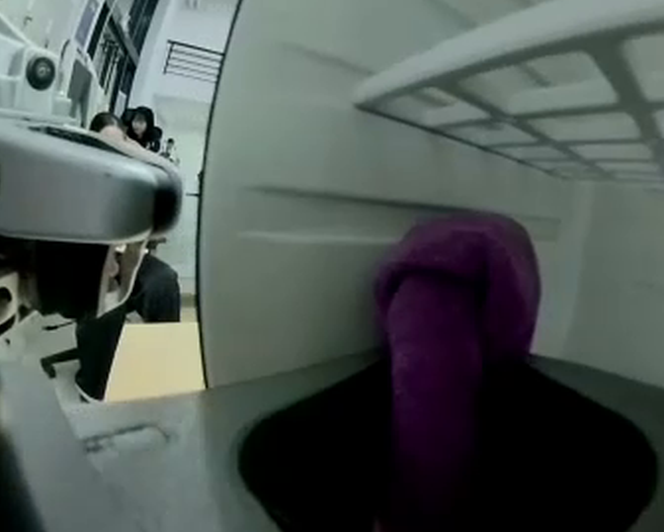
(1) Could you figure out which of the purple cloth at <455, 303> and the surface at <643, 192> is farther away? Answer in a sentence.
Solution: From the camera's viewpoint, the farther of the purple cloth at <455, 303> and the surface at <643, 192> is the surface at <643, 192>.
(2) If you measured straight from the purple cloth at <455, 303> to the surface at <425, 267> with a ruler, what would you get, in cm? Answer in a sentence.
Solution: The Euclidean distance from the purple cloth at <455, 303> to the surface at <425, 267> measures 1.3 cm.
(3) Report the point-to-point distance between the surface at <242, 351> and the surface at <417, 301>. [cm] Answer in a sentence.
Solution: A string stretched from the surface at <242, 351> to the surface at <417, 301> would measure 5.5 cm.
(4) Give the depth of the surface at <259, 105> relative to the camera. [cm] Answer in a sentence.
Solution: The estimated depth of the surface at <259, 105> from the camera is 8.0 cm.
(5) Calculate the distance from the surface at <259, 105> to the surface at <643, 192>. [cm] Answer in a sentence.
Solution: The vector from the surface at <259, 105> to the surface at <643, 192> has a length of 20.0 cm.
